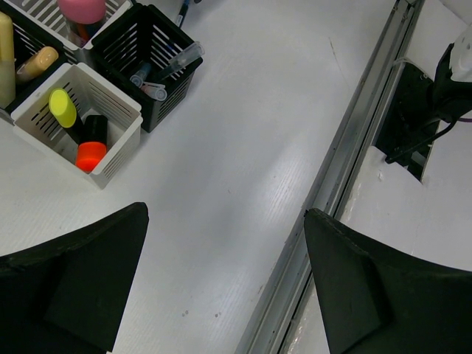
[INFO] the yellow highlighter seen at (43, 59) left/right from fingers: 167 mm to the left
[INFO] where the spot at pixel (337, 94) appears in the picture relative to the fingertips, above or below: above
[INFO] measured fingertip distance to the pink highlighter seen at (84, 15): 250 mm
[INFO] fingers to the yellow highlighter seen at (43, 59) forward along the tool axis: 161 mm
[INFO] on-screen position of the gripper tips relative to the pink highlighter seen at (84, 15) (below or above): below
